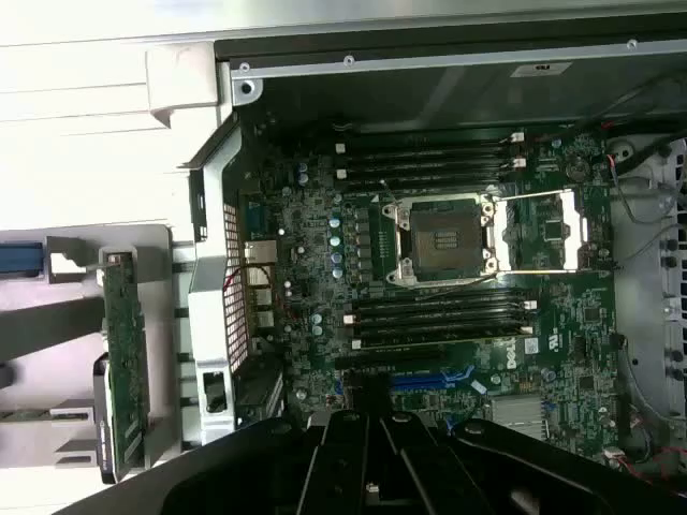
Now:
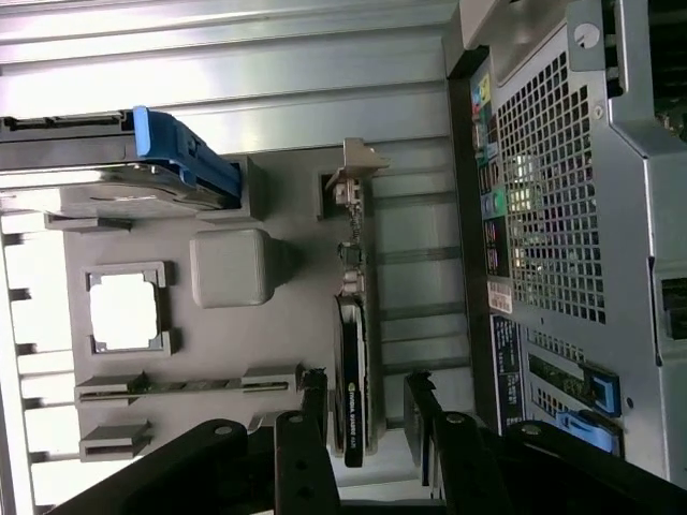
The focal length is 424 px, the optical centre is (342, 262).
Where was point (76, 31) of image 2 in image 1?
out of view
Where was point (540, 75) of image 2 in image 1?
hidden
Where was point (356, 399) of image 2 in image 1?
[106, 433]
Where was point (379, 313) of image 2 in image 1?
[176, 356]
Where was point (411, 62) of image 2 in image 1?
hidden
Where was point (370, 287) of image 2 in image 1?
[165, 335]
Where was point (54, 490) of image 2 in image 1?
out of view
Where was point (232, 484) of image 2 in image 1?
on the gripper
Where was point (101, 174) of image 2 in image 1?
out of view
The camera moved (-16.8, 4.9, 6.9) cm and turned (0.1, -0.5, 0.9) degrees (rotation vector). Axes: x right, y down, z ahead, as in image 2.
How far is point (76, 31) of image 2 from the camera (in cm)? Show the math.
Match in image 1: out of view, so can't triangulate
Depth ≈ 29.9 cm
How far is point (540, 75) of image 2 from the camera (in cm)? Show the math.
Match in image 1: hidden, so can't triangulate
Depth ≈ 19.4 cm
